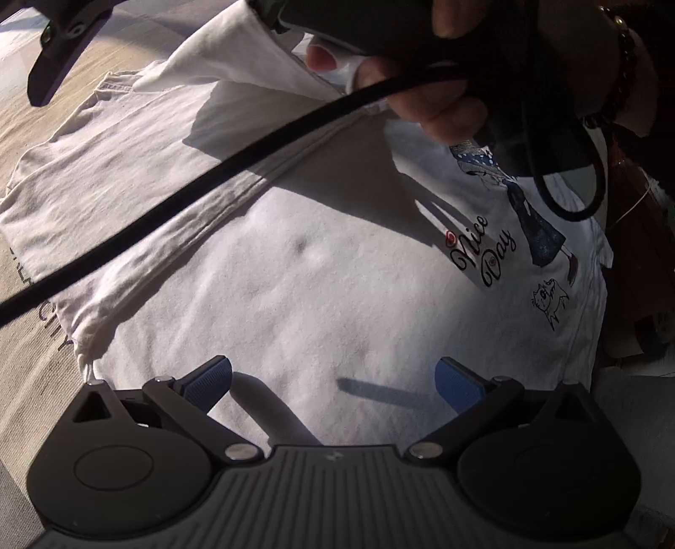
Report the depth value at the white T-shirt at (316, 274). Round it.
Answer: 7 inches
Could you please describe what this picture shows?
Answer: A partly folded white garment with printed text and drawings lies on a pale fabric surface, with a gripper at the bottom edge and a person's hand holding a dark device with a cable above it.
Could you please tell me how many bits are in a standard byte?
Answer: Eight bits
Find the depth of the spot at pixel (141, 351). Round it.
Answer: 6 inches
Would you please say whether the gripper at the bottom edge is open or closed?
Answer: It is open.
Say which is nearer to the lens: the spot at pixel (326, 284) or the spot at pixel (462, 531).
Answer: the spot at pixel (462, 531)
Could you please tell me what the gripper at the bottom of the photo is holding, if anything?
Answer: The gripper at the bottom isn't holding anything between its fingers.
